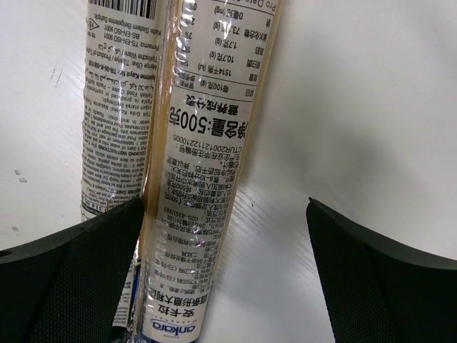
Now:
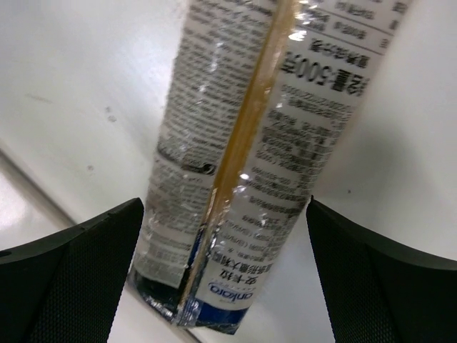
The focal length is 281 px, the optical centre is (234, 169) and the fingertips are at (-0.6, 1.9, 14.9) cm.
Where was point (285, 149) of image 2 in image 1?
[186, 190]
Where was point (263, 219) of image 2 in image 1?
[183, 253]
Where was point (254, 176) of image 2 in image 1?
[167, 215]
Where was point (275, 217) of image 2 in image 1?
[193, 251]
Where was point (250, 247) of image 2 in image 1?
[178, 281]
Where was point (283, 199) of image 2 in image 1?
[195, 234]
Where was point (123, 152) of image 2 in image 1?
[45, 210]
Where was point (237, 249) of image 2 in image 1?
[167, 284]
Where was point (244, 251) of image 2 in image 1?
[174, 285]
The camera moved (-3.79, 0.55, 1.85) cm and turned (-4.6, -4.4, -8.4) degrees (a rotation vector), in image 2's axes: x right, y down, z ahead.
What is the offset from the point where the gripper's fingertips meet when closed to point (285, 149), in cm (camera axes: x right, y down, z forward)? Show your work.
In image 1: (186, 190)
Lens distortion: small
With the camera's turn undone = (186, 190) rotated by (4.6, 4.4, 8.4) degrees = (207, 162)
Shift in x = 207 - 285 = -78 px
Pixels from centre = 207 - 234 = -27 px
Depth = (focal length * move right - pixels from centre * move ahead) / shift = (281 * (-3.79) - (-27) * 1.85) / (-78) = (-1064.99 - (-49.95)) / (-78) = -1015.04 / (-78) = 13.0 cm
Right of the camera = (x - centre x) * depth / focal length = (285 - 234) * 13.0 / 281 = 2.4 cm
Down from the camera = (y - centre y) * depth / focal length = (149 - 169) * 13.0 / 281 = -0.9 cm
Offset = (right, down, depth) - fingertips = (2.4, -0.9, 13.0) - (-0.6, 1.9, 14.9) = (3.0, -2.8, -1.9) cm
Between the fingers? no
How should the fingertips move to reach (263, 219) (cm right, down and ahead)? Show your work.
In image 1: (183, 253)
Lens distortion: small
With the camera's turn undone = (183, 253) rotated by (4.6, 4.4, 8.4) degrees = (196, 222)
Shift in x = 196 - 263 = -67 px
Pixels from centre = 196 - 234 = -38 px
Depth = (focal length * move right - pixels from centre * move ahead) / shift = (281 * (-3.79) - (-38) * 1.85) / (-67) = (-1064.99 - (-70.3)) / (-67) = -994.69 / (-67) = 14.8 cm
Right of the camera = (x - centre x) * depth / focal length = (263 - 234) * 14.8 / 281 = 1.5 cm
Down from the camera = (y - centre y) * depth / focal length = (219 - 169) * 14.8 / 281 = 2.6 cm
Offset = (right, down, depth) - fingertips = (1.5, 2.6, 14.8) - (-0.6, 1.9, 14.9) = (2.1, 0.7, -0.1) cm
Between the fingers? maybe
